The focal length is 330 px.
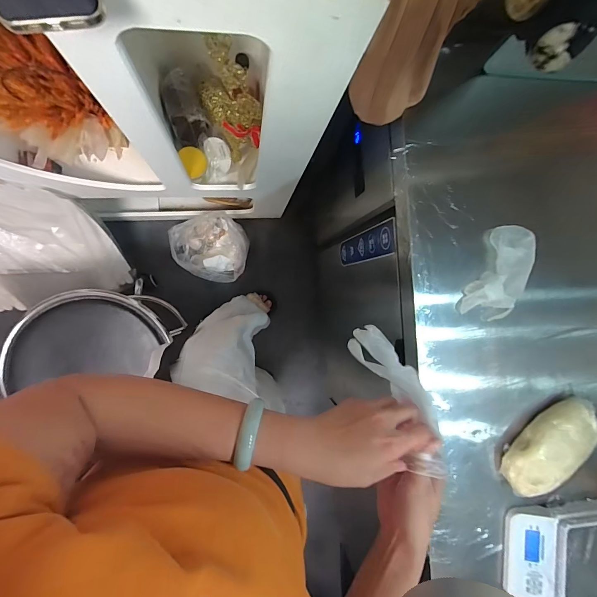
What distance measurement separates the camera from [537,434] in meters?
0.595

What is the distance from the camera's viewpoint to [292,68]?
416mm

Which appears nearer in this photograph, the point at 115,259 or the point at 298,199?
the point at 115,259

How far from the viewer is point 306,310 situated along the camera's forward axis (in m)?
1.360

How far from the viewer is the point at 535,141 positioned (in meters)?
1.088

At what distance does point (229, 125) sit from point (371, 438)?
0.744 metres

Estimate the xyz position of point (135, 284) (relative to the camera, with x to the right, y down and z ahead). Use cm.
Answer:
(-57.8, -4.9, 117.0)

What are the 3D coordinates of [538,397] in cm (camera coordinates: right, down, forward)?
(45.4, 18.8, 62.3)

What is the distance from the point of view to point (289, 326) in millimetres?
1400

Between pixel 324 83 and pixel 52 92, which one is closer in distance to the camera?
pixel 324 83

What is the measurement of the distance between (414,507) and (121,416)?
0.297 meters

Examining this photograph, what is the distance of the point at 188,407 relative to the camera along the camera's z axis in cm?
28.8

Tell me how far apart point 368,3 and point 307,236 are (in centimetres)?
96.3

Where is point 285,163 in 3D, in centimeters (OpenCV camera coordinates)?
(-3.0, -30.6, 74.8)

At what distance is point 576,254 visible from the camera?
1221 mm

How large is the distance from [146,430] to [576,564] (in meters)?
0.798

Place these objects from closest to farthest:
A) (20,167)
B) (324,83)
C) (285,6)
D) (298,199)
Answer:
(285,6), (324,83), (20,167), (298,199)

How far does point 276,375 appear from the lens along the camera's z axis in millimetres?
1452

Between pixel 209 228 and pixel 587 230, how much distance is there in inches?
53.73

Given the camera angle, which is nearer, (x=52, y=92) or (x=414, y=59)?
(x=414, y=59)

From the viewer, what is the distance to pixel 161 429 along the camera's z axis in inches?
10.81

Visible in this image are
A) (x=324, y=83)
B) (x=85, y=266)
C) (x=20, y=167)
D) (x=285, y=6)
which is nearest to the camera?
(x=285, y=6)

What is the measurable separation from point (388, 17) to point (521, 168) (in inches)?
41.38
